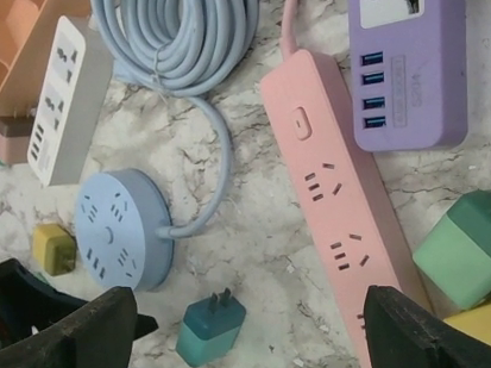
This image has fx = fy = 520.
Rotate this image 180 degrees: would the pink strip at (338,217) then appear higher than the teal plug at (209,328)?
no
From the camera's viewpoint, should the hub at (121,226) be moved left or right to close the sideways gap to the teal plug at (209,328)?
right
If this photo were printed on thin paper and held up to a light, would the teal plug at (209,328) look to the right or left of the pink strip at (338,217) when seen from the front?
left
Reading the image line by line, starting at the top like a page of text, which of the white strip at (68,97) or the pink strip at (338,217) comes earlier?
the white strip
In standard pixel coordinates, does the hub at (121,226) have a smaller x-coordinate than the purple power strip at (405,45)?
yes
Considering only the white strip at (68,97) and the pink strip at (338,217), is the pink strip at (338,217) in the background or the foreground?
the foreground
